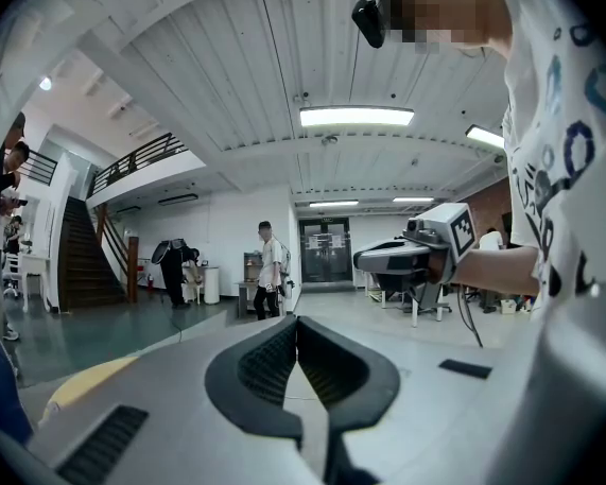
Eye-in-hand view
> how far is pixel x=271, y=266 from pixel x=232, y=124 in real life
2.04 metres
> Now find how far pixel x=334, y=279 is from pixel x=196, y=318.
3.76 metres
> Which one is closer to the lens, pixel x=334, y=279 or pixel x=196, y=318, in this image?
pixel x=196, y=318
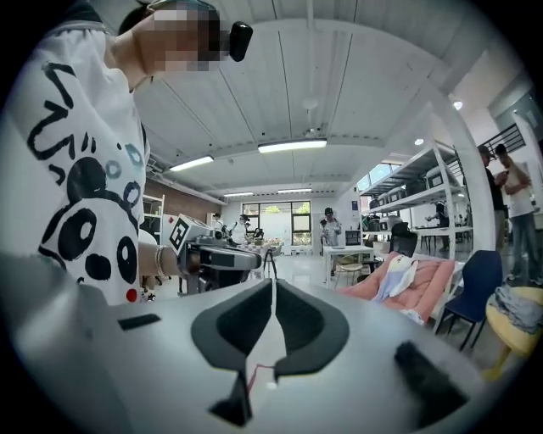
> how far is pixel x=286, y=247 from pixel x=178, y=237 in real life
5.16 metres
> Now find how far pixel x=299, y=168 is from pixel x=202, y=170.
2.90 metres
> Which one is closer to the lens, pixel x=306, y=196 or pixel x=221, y=153, in this image?
pixel x=221, y=153
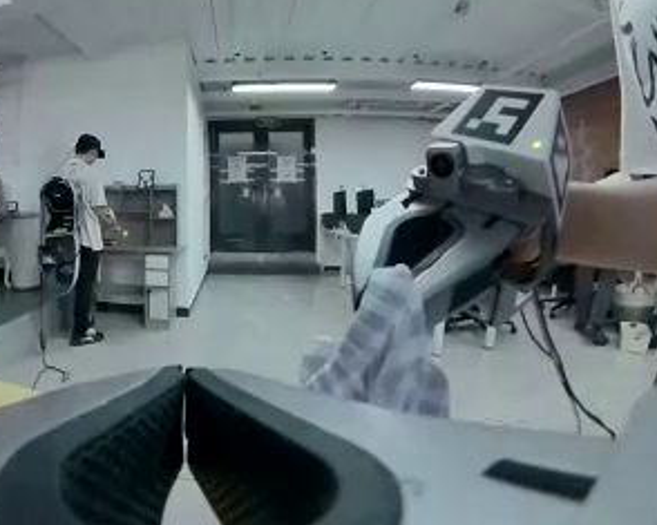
> how far is pixel x=170, y=307 from pixel x=392, y=117 in real life
4.18 metres
> Now find how far pixel x=191, y=275 is from pixel x=284, y=199.
1.93 metres
> Which one is closer to the lens, pixel x=284, y=199 or pixel x=155, y=199, in this image?
pixel x=155, y=199
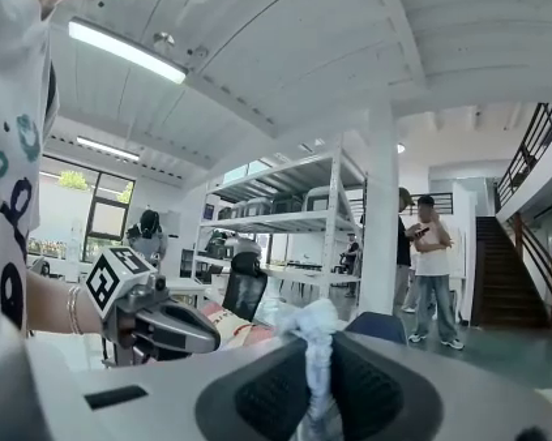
> how far is pixel x=231, y=264 from pixel x=426, y=251 in real life
1.96 metres
> Now find how far pixel x=493, y=175 is from pixel x=277, y=127.
7.05 metres
> Which one is closer to the lens, pixel x=493, y=175 or pixel x=231, y=264, in this image?
pixel x=231, y=264
